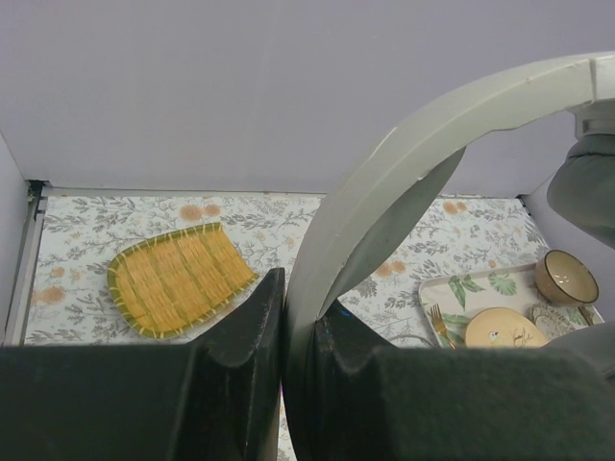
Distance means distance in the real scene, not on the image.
Q: Distance of the point at (x=16, y=26) relative to the point at (x=407, y=96)? No need to be exact. Use a full sentence.
A: The distance separating the point at (x=407, y=96) and the point at (x=16, y=26) is roughly 58 cm.
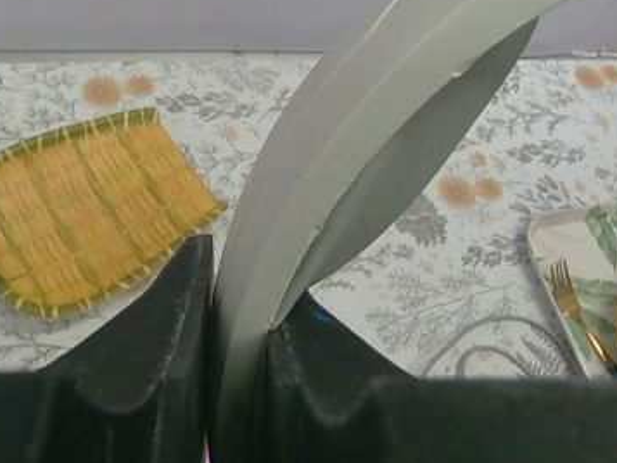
Q: Distance of the point at (x=381, y=152) relative to the point at (x=89, y=107)? No need to be exact. Use a full sentence.
A: The distance separating the point at (x=89, y=107) and the point at (x=381, y=152) is roughly 61 cm.
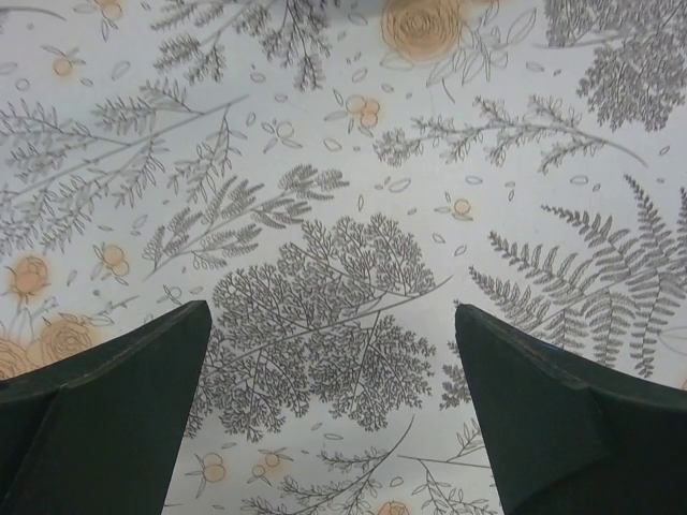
Q: Distance of the point at (x=312, y=24) relative to the point at (x=107, y=271)? No need to be exact. Use a full sentence.
A: The distance separating the point at (x=107, y=271) and the point at (x=312, y=24) is roughly 16 cm.
